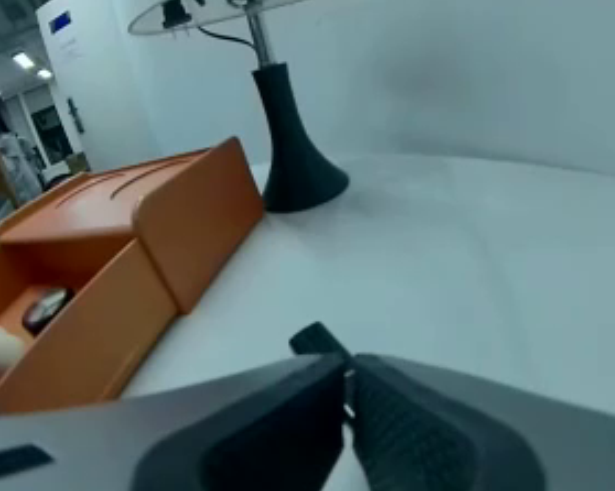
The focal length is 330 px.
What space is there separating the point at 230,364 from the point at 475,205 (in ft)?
0.671

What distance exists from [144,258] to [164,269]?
1.5 cm

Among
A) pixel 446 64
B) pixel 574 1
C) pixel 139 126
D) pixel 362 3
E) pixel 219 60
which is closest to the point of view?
pixel 574 1

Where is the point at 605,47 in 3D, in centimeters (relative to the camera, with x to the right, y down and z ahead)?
(22.1, -14.2, 16.0)

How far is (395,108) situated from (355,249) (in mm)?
232

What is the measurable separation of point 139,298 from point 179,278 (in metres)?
0.032

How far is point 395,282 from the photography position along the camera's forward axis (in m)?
0.198

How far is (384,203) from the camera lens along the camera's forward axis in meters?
0.283

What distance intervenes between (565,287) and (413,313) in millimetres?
85

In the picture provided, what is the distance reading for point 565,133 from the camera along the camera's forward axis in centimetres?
22.4

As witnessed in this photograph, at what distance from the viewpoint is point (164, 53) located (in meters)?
1.226

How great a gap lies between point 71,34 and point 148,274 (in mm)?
3230

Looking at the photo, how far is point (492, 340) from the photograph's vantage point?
5.65 inches

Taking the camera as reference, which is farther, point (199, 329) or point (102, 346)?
point (199, 329)

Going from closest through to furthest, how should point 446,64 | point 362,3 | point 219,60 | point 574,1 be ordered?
point 574,1 → point 446,64 → point 362,3 → point 219,60

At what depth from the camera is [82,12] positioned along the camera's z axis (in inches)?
80.54

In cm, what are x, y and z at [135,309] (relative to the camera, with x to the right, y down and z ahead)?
(-10.4, 4.0, 19.6)

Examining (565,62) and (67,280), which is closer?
(565,62)

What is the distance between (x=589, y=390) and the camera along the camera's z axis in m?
0.104

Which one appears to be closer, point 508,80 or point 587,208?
point 587,208

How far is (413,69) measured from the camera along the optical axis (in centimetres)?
32.4

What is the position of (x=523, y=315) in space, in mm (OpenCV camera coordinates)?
(106, 39, 147)

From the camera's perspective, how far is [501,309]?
0.155 m
